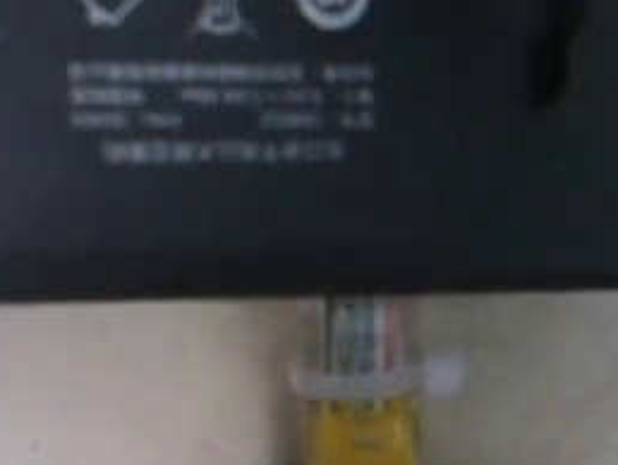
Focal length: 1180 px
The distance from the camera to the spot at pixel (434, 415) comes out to 5.2 inches.
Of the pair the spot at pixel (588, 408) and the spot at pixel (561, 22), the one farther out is the spot at pixel (588, 408).
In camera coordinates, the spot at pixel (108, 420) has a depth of 5.2 inches.
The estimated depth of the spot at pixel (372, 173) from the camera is 3.9 inches.
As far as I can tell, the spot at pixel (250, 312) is 5.1 inches from the camera.
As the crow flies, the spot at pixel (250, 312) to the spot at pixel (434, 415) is 0.9 inches.
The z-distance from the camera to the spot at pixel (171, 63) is 3.8 inches.
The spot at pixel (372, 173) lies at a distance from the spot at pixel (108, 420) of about 1.9 inches.
